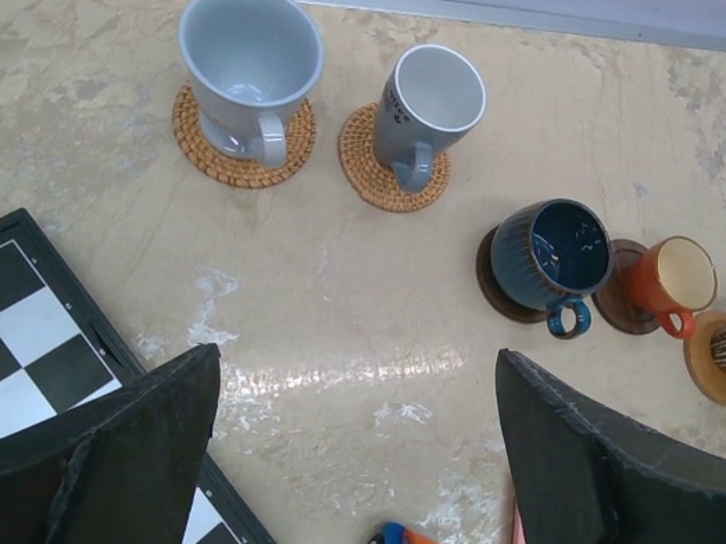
[request] Output the position of the navy cup relative to the camera: x, y, z in cm, axes x right, y down, z forward.
[reply] (14.1, -1.6, 46.3)
